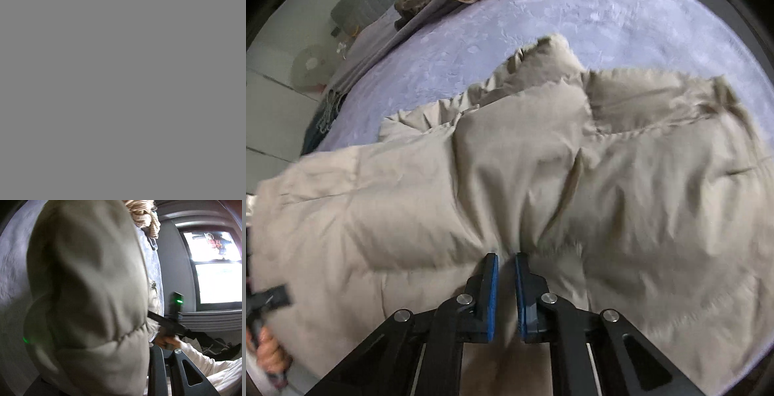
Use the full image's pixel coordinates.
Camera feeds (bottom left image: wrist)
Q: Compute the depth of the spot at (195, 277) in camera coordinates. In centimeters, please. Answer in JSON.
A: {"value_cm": 96.0}
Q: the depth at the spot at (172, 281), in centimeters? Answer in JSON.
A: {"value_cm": 115.2}
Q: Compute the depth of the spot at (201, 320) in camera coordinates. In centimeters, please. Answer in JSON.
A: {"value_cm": 86.2}
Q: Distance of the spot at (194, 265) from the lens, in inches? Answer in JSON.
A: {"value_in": 37.0}
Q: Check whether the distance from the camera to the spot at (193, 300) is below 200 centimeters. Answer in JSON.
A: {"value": true}
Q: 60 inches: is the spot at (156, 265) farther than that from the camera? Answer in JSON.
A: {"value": false}
